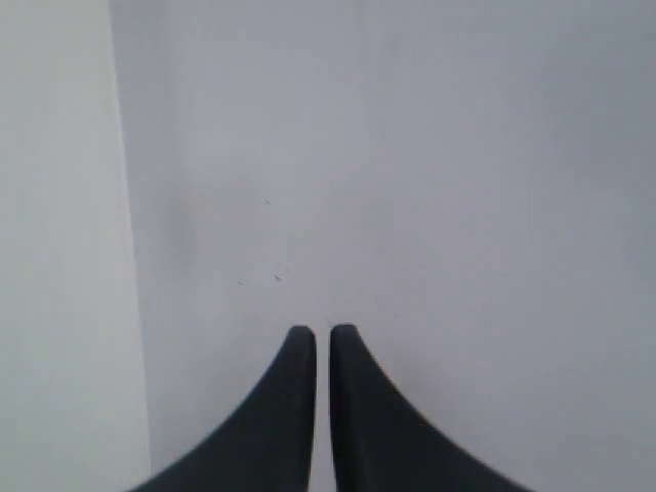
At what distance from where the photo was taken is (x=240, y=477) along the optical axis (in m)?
0.062

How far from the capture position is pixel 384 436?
7.3 cm

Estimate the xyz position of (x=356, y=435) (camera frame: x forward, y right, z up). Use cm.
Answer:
(7.4, 0.4, -3.1)

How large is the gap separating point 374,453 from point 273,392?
23 millimetres

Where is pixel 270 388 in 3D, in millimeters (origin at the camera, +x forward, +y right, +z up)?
(86, -10, -28)

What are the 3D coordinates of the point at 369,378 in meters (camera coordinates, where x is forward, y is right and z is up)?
(0.090, 0.008, -0.027)

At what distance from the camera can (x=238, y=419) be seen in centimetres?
7.8

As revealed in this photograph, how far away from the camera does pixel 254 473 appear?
6.3 cm

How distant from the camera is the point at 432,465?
0.214ft

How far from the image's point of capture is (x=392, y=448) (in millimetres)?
70

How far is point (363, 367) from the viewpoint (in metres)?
0.094

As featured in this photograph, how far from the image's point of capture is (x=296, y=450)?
7.0cm

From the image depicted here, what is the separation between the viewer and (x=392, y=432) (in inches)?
2.92
